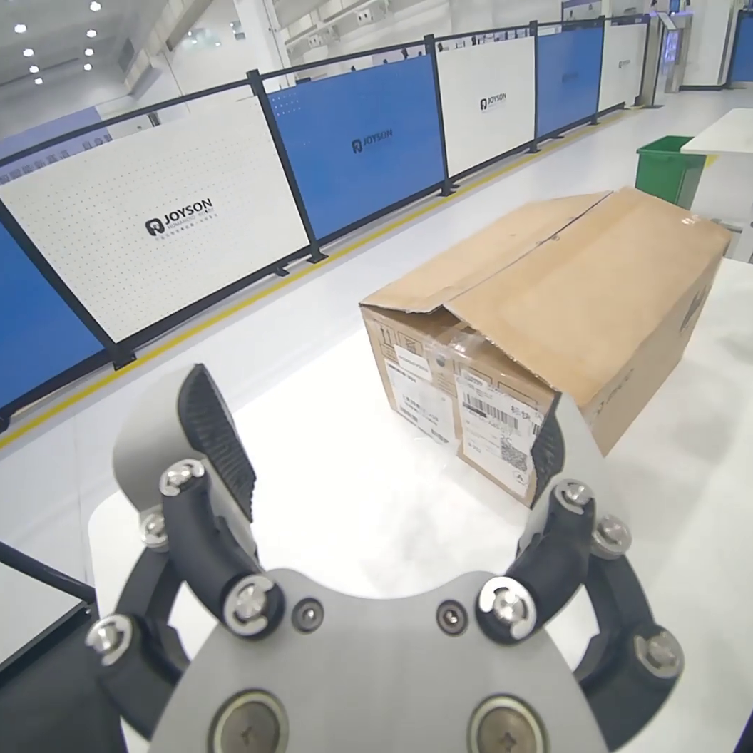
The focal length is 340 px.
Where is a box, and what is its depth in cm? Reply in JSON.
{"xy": [583, 296], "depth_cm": 26.7}
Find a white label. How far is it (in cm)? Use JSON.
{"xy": [421, 403], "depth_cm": 36.4}
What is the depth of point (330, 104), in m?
2.210
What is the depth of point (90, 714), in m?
0.452
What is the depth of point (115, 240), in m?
1.858
